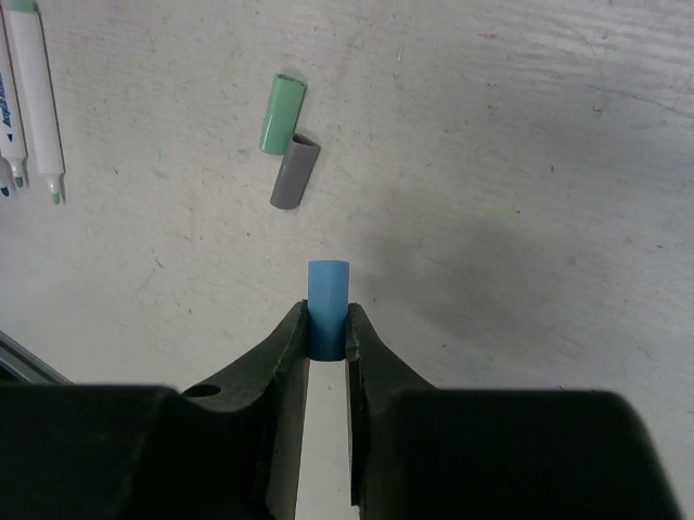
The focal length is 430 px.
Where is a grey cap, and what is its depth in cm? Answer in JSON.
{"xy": [295, 173], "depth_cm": 17.5}
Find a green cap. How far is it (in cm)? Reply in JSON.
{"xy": [282, 113], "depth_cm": 16.8}
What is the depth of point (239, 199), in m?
0.20
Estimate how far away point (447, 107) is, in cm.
14.6
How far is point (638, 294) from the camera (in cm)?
13.7
